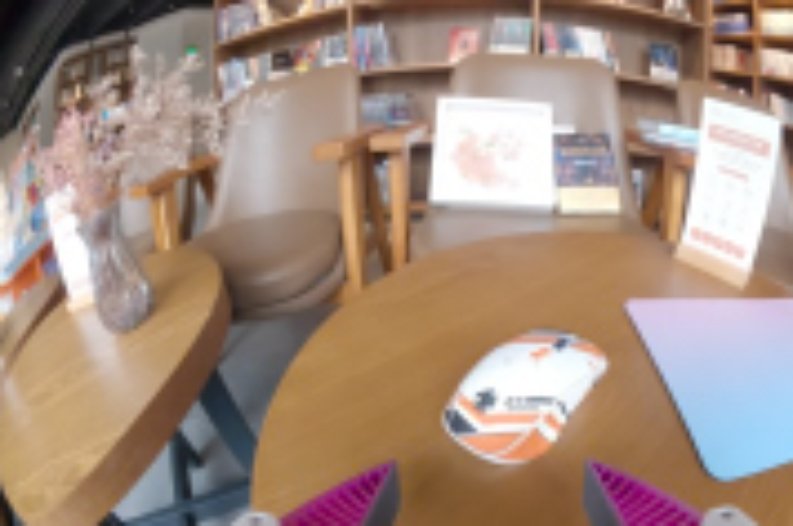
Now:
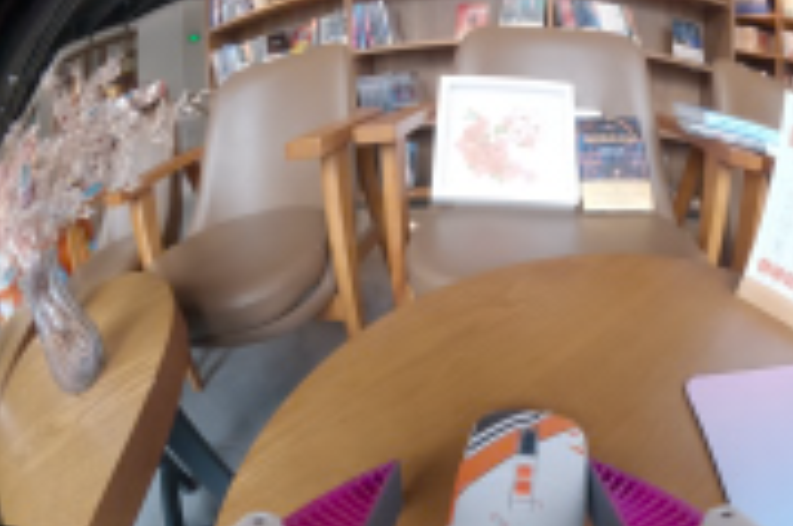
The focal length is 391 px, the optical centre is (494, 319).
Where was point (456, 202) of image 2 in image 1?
[450, 205]
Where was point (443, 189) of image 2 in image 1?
[439, 194]
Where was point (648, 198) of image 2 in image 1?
[616, 202]
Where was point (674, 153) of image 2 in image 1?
[644, 167]
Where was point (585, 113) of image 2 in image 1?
[562, 130]
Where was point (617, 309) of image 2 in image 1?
[575, 262]
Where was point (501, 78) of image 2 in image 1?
[490, 99]
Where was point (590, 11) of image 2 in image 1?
[572, 37]
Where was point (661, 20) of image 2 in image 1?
[640, 43]
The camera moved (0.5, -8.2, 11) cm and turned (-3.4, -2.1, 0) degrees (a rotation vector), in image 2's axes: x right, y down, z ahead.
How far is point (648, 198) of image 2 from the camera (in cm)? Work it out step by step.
Same point in image 1: (616, 202)
Lens distortion: too large to triangulate
Depth by eye ≈ 72.3 cm
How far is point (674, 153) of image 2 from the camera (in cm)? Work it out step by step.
Same point in image 1: (644, 167)
Lens distortion: too large to triangulate
Depth by eye ≈ 169.0 cm
